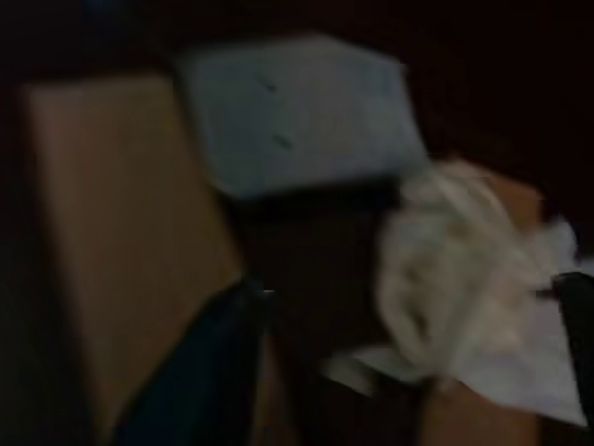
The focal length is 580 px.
Measure how far the spot at x=149, y=68 and the crumpled tissue at x=468, y=281 are from each other. Answer: 12.6 centimetres
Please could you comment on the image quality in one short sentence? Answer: The photo is dimly lit and quite blurry.
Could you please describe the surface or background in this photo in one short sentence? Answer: The background is very dark, with some brown, tan or orange areas.
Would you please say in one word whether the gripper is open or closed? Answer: Open
How far away from the viewer does the crumpled tissue at x=468, y=281 sit? Answer: 17.0 centimetres
For this image, determine the depth of the spot at x=451, y=296. Answer: 16.8 centimetres
